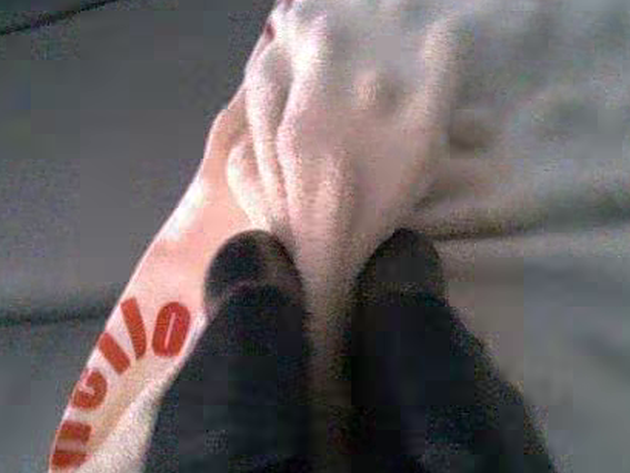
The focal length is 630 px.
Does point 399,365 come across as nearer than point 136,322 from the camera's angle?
Yes

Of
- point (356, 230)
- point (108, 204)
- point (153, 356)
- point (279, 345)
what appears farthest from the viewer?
point (108, 204)

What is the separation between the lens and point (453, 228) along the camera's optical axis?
0.340ft

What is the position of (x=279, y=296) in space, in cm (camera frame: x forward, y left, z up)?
(7.2, 0.4, -0.7)

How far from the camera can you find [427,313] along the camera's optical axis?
71 mm

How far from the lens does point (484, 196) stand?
4.10 inches

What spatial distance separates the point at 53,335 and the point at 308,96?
24.1 centimetres

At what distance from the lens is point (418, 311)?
0.234 feet

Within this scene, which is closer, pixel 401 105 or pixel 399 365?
pixel 399 365

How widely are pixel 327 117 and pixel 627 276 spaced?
5.2 centimetres

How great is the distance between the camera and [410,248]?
0.275 feet

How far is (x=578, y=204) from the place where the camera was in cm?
10.3

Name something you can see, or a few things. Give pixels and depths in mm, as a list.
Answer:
- fabric (401, 94): 105 mm

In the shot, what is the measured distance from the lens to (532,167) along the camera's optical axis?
0.348 feet

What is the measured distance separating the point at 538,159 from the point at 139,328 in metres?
0.08

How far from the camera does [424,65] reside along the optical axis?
0.11 m

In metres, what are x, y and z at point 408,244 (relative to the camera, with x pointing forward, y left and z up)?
(0.084, -0.013, -0.001)

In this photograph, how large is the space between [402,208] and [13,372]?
0.26m
